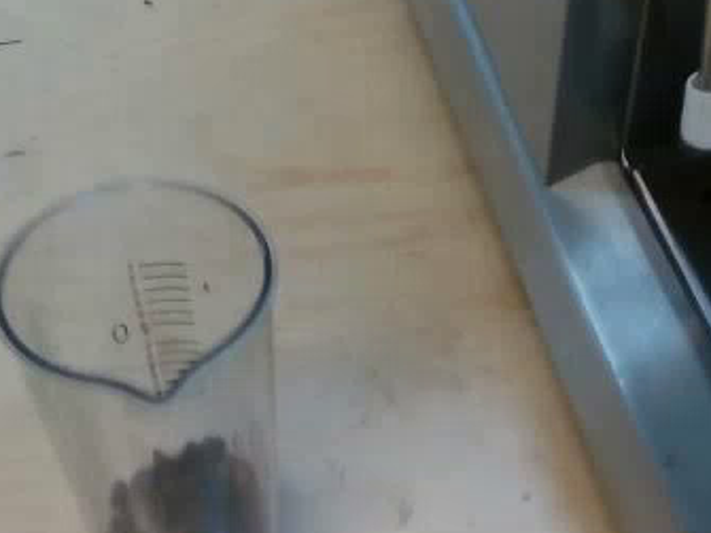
Query: Which is at a greater distance from the camera, the surface at column 245, row 311 or the surface at column 610, row 94?
Result: The surface at column 610, row 94.
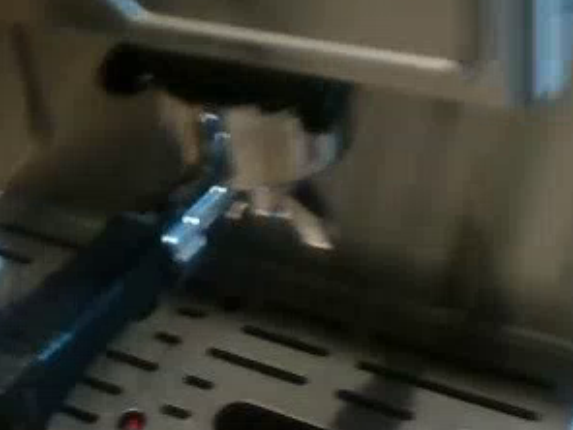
Query: Which is at a greater distance from the camera, the handle at column 33, row 336 or the surface at column 264, row 399?
Result: The surface at column 264, row 399.
